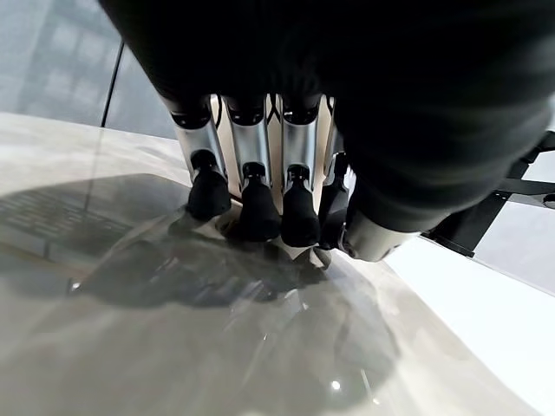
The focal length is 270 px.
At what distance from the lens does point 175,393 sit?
66 millimetres

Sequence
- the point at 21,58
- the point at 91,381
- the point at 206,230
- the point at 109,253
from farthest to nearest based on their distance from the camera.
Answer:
1. the point at 21,58
2. the point at 206,230
3. the point at 109,253
4. the point at 91,381

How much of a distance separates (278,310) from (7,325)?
0.074 meters

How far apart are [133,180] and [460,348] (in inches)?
6.47

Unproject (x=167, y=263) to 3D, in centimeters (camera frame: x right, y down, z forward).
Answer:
(-4.0, 1.4, 9.4)

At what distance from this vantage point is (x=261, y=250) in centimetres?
12.5

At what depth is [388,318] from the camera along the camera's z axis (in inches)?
4.88

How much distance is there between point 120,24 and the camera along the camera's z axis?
6.7cm

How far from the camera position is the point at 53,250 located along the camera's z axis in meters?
0.093

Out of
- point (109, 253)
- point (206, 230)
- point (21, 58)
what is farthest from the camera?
point (21, 58)

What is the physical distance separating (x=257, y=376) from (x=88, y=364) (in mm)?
41

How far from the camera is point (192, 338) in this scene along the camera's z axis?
0.080m

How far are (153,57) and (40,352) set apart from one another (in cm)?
7.5

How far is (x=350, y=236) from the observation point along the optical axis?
0.329 feet

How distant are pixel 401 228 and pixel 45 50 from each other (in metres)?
0.602

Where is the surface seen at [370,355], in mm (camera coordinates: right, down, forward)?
(31, 48, 98)

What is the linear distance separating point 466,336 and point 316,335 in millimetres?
96

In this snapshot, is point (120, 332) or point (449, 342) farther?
point (449, 342)

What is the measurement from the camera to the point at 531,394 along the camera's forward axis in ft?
0.362

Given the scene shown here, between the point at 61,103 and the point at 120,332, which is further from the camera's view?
the point at 61,103

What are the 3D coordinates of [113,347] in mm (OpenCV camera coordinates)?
(-45, 33, 71)

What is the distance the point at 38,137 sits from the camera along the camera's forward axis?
0.115 meters

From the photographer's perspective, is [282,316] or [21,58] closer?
[282,316]
